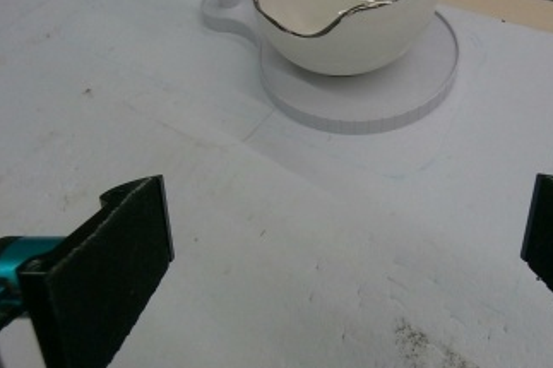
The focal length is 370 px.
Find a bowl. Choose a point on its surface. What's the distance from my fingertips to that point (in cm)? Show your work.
Where the fingertips would meet: at (335, 195), depth: about 11.2 cm
Bowl: at (346, 28), depth: about 22.6 cm
Ahead = object depth - fingertip depth = 22.6 - 11.2 = 11.4 cm
Right of the fingertips: about 1.6 cm
Down from the fingertips: about -9.5 cm
Distance = sqrt(ahead^2 + right^2 + down^2) = sqrt(11.4^2 + 1.6^2 + (-9.5)^2) = 14.9 cm
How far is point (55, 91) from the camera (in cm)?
33.7
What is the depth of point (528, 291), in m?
0.210
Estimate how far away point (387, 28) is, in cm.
23.2
